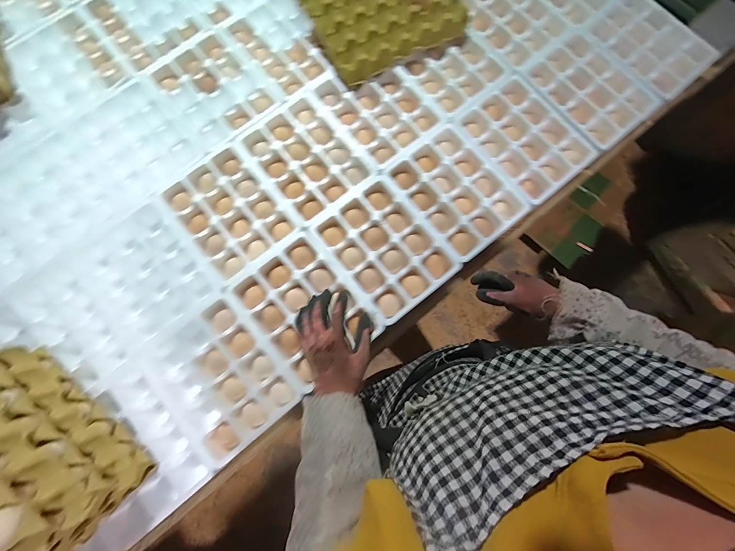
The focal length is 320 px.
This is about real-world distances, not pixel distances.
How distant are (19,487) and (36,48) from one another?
90.1cm

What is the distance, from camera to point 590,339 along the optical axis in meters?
0.436

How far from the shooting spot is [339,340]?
40.6 centimetres

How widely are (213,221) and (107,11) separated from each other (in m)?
0.599

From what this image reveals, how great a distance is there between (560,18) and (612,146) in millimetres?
356

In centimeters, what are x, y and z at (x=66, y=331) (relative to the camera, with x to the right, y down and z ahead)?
(-55.0, 10.1, 58.4)

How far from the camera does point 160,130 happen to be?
66.3 cm

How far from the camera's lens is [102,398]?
54.5cm

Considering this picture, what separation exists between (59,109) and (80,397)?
61.0cm

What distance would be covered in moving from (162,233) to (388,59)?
1.893 ft

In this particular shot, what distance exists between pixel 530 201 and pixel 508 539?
0.580 metres

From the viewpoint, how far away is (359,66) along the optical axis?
2.158 feet

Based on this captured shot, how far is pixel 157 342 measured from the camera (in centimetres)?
57.0

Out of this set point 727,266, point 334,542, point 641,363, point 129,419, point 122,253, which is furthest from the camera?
point 727,266

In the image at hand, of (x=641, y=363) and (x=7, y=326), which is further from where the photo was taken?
(x=7, y=326)

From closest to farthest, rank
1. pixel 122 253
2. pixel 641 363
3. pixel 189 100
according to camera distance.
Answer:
pixel 641 363
pixel 122 253
pixel 189 100

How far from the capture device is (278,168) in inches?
25.89

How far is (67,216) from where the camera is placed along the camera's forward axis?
0.634 metres

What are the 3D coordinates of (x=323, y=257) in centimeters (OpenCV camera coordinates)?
(-8.3, -3.3, 59.5)

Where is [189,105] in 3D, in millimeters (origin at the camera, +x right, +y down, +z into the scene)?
(-377, -360, 677)

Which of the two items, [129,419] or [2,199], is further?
[2,199]

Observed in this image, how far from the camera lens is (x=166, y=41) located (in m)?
0.713
